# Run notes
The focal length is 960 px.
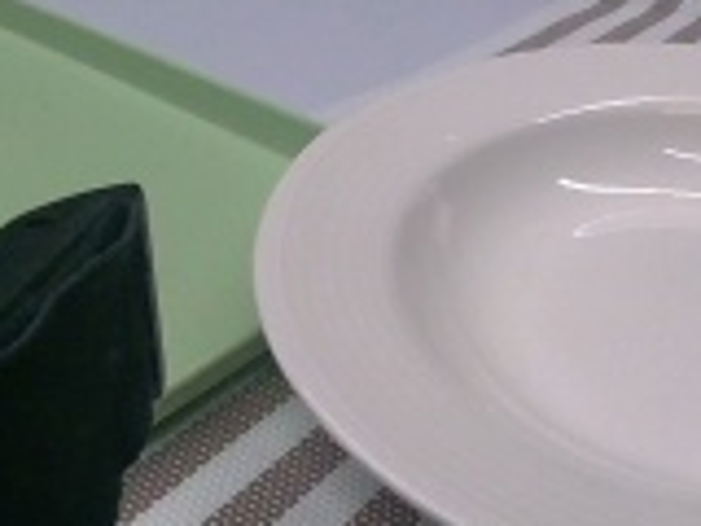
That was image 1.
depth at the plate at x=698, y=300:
23.4 centimeters
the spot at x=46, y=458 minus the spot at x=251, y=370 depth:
-15.8 centimeters
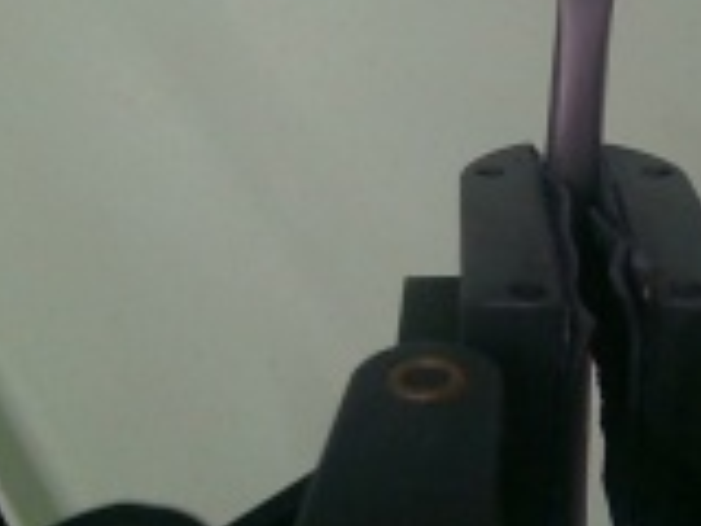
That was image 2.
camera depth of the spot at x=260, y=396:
22.7 centimeters
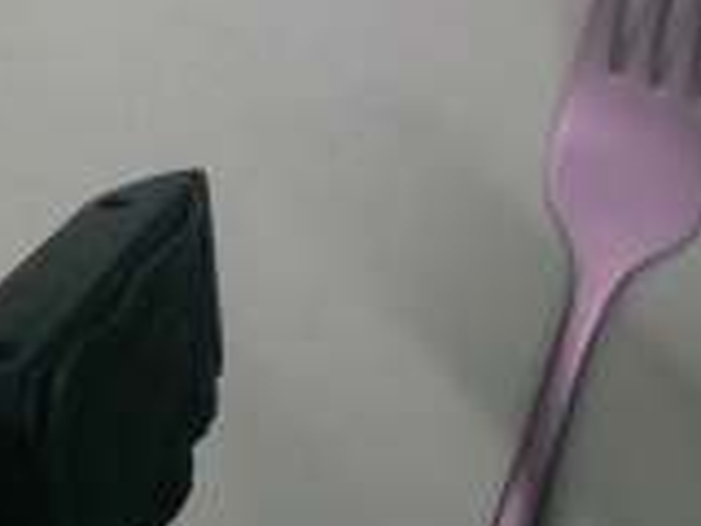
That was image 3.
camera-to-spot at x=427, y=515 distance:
14.1 centimeters
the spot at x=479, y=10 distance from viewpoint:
13.8 centimeters
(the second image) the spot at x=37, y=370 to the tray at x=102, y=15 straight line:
9.0 centimeters
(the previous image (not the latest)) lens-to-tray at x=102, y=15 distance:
25.1 centimeters
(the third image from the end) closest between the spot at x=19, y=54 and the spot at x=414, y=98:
the spot at x=414, y=98
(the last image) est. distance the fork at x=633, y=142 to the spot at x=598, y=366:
3.2 centimeters
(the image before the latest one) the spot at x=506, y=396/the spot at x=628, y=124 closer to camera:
the spot at x=506, y=396
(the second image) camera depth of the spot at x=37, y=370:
24.5 centimeters
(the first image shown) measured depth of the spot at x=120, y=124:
33.5 centimeters
